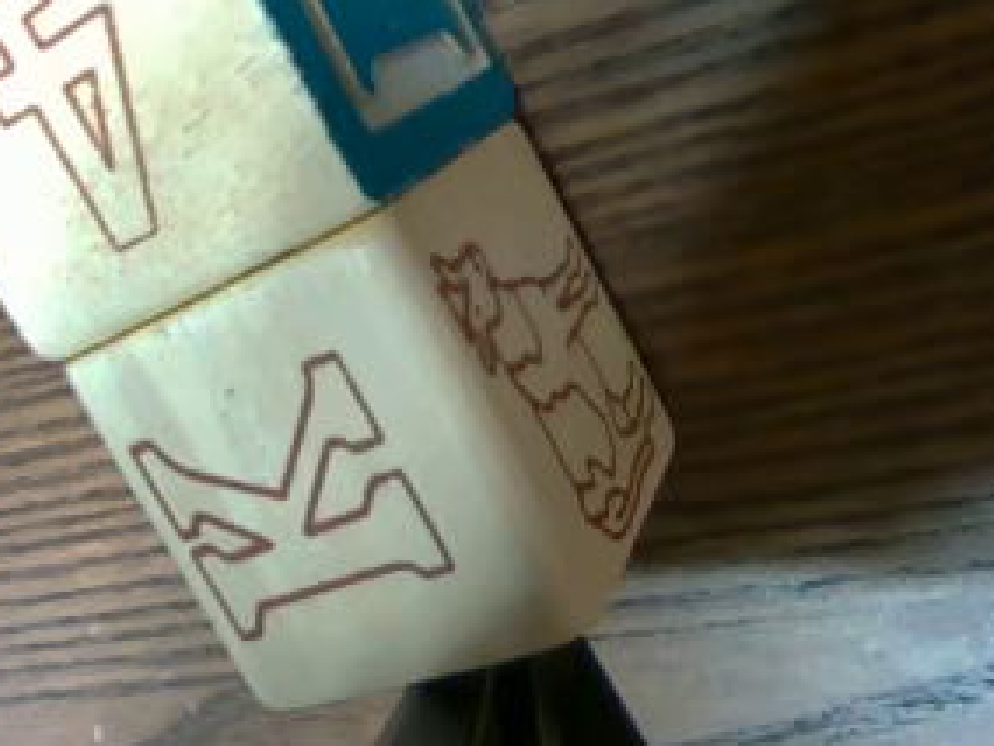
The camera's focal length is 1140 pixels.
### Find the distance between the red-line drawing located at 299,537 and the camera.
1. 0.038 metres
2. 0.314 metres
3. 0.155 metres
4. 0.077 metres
4. 0.077 metres

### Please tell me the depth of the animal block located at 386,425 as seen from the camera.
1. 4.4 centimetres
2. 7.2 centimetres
2. 7.2 centimetres

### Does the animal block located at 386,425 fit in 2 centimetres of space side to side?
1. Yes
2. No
2. No

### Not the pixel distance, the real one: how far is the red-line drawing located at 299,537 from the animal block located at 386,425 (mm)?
12 millimetres.

